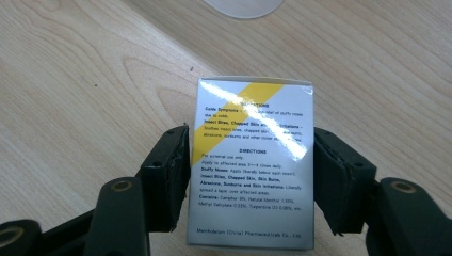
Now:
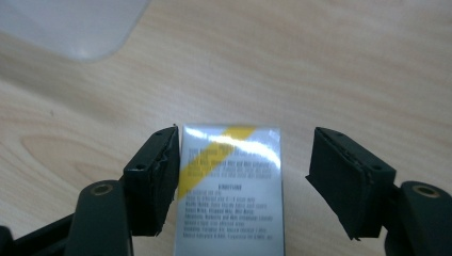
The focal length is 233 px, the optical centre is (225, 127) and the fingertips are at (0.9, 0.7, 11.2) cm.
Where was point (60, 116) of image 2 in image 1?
[197, 72]
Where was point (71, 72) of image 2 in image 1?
[217, 26]
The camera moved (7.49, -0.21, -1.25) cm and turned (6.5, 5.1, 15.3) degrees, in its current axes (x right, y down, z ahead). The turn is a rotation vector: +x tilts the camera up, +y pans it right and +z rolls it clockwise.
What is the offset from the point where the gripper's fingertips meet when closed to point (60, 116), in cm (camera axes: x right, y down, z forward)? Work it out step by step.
Match in image 1: (197, 72)
Lens distortion: small
With the camera's turn undone = (197, 72) rotated by (-6.5, -5.1, -15.3) degrees = (166, 110)
Disparity in x = 166 - 60 = 106 px
Pixels from centre = 166 - 225 = -59 px
Depth = (focal length · move right - pixels from centre · move ahead) / disparity = (233 · 7.49 - (-59) · (-1.25)) / 106 = (1745.17 - 73.75) / 106 = 1671.42 / 106 = 15.8 cm
Right of the camera ≈ -11.4 cm
Down from the camera ≈ -0.7 cm
From the fingertips = (right, down, depth) - fingertips = (-11.4, -0.7, 15.8) - (0.9, 0.7, 11.2) = (-12.3, -1.4, 4.6) cm
Would closing now pinch that exact spot? no
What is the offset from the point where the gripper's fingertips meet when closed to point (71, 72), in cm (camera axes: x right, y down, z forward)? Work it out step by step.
Match in image 1: (217, 26)
Lens distortion: small
With the camera's turn undone = (217, 26) rotated by (-6.5, -5.1, -15.3) degrees = (175, 63)
Disparity in x = 175 - 71 = 104 px
Pixels from centre = 175 - 225 = -50 px
Depth = (focal length · move right - pixels from centre · move ahead) / disparity = (233 · 7.49 - (-50) · (-1.25)) / 104 = (1745.17 - 62.5) / 104 = 1682.67 / 104 = 16.2 cm
Right of the camera = (x - centre x) · depth / focal length = (71 - 225) · 16.2 / 233 = -10.7 cm
Down from the camera = (y - centre y) · depth / focal length = (72 - 127) · 16.2 / 233 = -3.8 cm
From the fingertips = (right, down, depth) - fingertips = (-10.7, -3.8, 16.2) - (0.9, 0.7, 11.2) = (-11.6, -4.5, 5.0) cm
Would closing now pinch that exact spot? no
